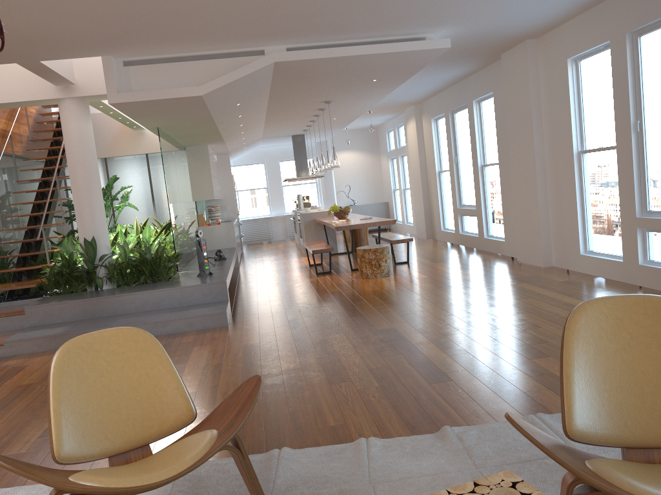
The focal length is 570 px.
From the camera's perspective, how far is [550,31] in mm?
6392

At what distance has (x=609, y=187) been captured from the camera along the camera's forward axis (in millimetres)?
5817

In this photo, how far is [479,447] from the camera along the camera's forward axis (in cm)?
254

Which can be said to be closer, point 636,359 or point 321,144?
point 636,359

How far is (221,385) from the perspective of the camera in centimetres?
386

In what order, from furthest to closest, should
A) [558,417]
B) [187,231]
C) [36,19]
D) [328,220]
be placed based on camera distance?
[328,220] → [187,231] → [36,19] → [558,417]

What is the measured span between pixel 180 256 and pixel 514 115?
4.62 metres

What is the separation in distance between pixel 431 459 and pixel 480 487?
1.27m

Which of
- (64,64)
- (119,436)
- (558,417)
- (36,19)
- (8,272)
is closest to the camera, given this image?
(119,436)

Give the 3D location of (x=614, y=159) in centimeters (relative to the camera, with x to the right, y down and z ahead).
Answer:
(282, -87, 568)

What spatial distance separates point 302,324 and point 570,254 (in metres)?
3.30

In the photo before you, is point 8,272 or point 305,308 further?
point 8,272

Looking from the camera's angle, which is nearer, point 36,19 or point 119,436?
point 119,436

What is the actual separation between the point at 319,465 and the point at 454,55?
5.88 meters

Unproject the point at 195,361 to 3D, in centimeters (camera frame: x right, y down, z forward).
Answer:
(-107, 90, 453)

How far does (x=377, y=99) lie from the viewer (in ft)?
29.1

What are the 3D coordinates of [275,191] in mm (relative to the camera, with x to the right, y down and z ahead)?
(-1500, -1535, 15556)

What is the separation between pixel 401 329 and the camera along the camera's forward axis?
4816 millimetres

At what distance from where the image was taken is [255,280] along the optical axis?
8.56m

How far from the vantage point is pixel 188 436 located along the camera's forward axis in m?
2.31

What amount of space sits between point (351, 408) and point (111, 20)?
11.3 ft

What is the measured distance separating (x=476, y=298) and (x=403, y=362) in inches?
79.7

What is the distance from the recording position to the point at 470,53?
7.12 metres
